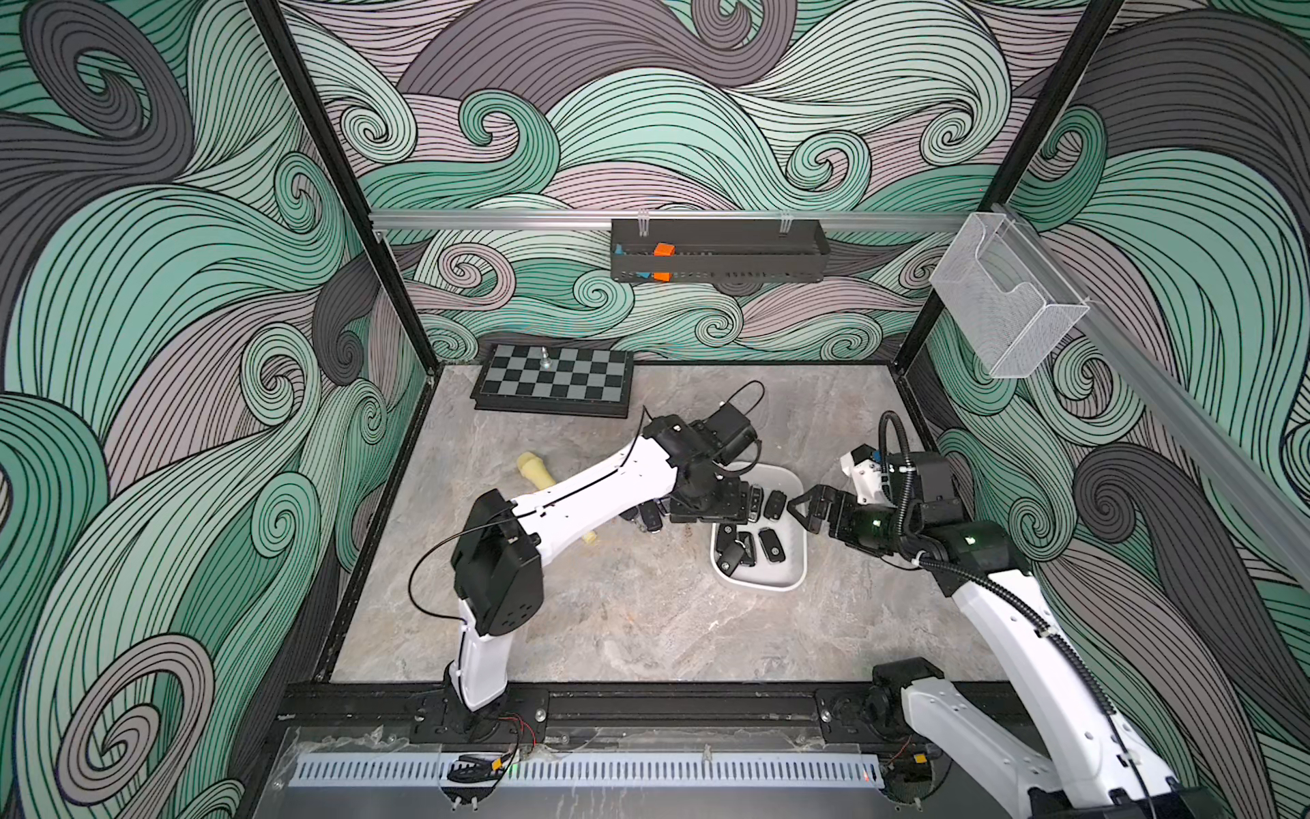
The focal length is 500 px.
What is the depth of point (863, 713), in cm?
74.7
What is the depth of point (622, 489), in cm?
52.4
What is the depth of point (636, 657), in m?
0.808
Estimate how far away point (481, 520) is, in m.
0.481
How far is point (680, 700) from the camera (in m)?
0.767
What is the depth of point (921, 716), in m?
0.609
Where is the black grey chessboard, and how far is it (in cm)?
(549, 380), 115.4 cm
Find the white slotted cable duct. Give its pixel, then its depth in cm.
(869, 769), 71.1 cm
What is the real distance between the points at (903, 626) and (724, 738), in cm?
35.9
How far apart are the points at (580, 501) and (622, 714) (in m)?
0.458
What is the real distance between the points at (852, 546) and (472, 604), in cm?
49.4
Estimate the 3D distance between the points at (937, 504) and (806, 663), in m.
0.396
